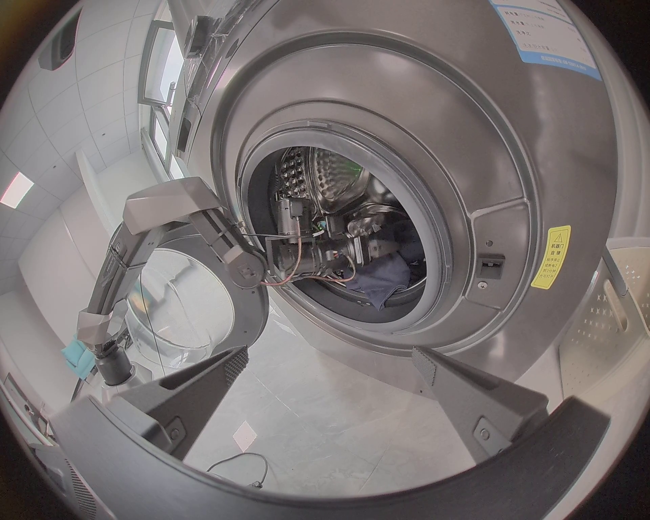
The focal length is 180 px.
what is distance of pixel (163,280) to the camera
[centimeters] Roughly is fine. The camera is separated from pixel (163,280) by 27 centimeters.
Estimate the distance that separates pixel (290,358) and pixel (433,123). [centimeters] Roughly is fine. The distance from pixel (290,358) to pixel (433,123) is 78 centimeters.
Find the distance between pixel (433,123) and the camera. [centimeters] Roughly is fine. The distance from the camera to pixel (433,123) is 8 centimeters.
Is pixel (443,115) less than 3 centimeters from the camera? no
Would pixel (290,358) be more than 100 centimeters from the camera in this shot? no
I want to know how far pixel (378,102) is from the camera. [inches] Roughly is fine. The distance between the lens and pixel (378,102) is 3 inches.
